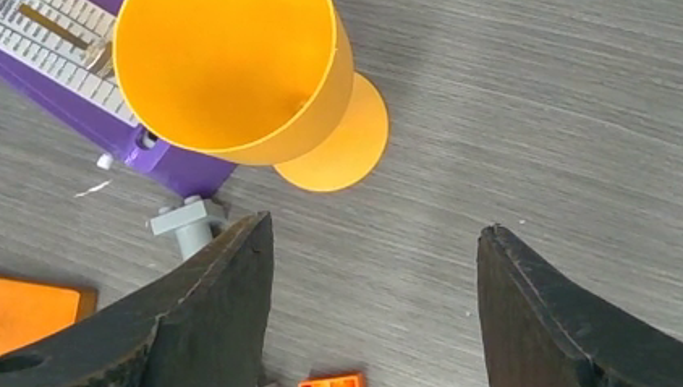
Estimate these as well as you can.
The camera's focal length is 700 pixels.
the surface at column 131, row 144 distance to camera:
0.359 m.
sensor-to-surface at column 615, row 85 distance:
0.381 m.
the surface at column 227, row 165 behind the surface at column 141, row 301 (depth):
0.311 m.
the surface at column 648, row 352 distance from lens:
0.077 m.
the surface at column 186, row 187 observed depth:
0.399 m.
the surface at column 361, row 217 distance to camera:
0.401 m.
